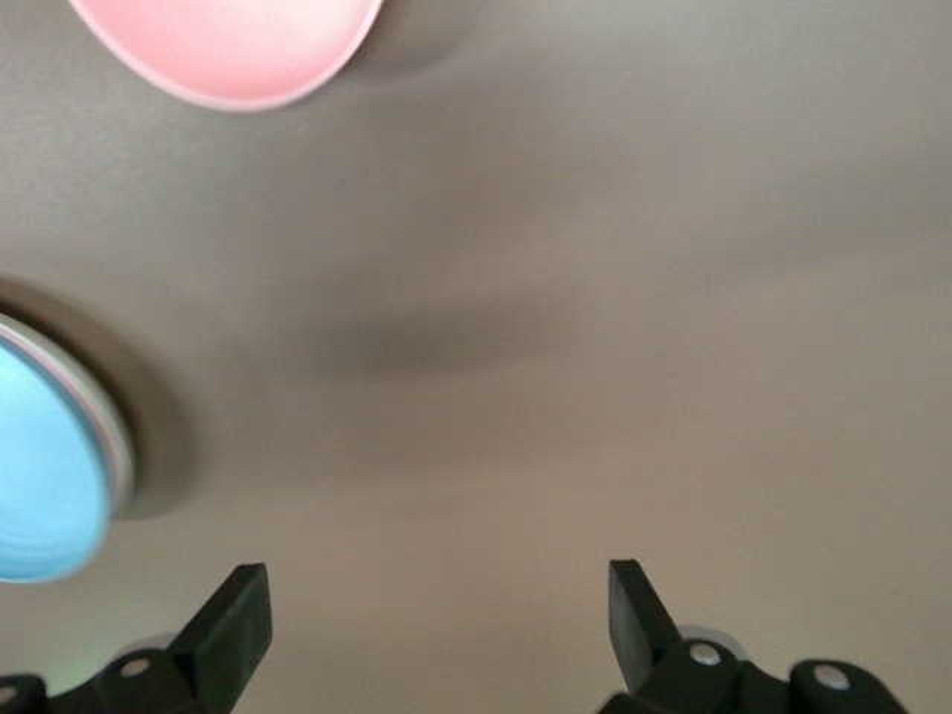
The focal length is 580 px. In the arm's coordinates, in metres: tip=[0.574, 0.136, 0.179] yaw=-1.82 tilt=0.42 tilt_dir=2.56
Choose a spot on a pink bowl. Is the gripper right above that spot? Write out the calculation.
Pink bowl: at (223, 46)
Spot straight below the gripper: (502, 305)
Gap right in the image: about -0.123 m
Gap up in the image: about 0.130 m
Image right, in the arm's axes = (cos(yaw), sin(yaw)) = (cos(-1.82), sin(-1.82)) = (-0.247, -0.969)
Image up, in the arm's axes = (-sin(yaw), cos(yaw)) = (0.969, -0.247)
Move = gap right * image right + gap up * image up = -0.123 * (-0.247, -0.969) + 0.130 * (0.969, -0.247) = (0.156, 0.087) m
Goal = tip + move = (0.574, 0.136) + (0.156, 0.087) = (0.730, 0.223) m
Distance to move = sqrt(0.156^2 + 0.087^2) = 0.179 m
Lined up (within 0.02 m)? 0.179 >= 0.02, so no
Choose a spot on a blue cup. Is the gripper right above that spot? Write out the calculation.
Blue cup: at (46, 478)
Spot straight below the gripper: (502, 305)
Gap right in the image: about -0.305 m
Gap up in the image: about -0.126 m
Image right, in the arm's axes = (cos(yaw), sin(yaw)) = (cos(-1.82), sin(-1.82)) = (-0.247, -0.969)
Image up, in the arm's axes = (-sin(yaw), cos(yaw)) = (0.969, -0.247)
Move = gap right * image right + gap up * image up = -0.305 * (-0.247, -0.969) + (-0.126) * (0.969, -0.247) = (-0.047, 0.327) m
Goal = tip + move = (0.574, 0.136) + (-0.047, 0.327) = (0.527, 0.463) m
Distance to move = sqrt((-0.047)^2 + 0.327^2) = 0.330 m
Lined up (within 0.02 m)? 0.330 >= 0.02, so no
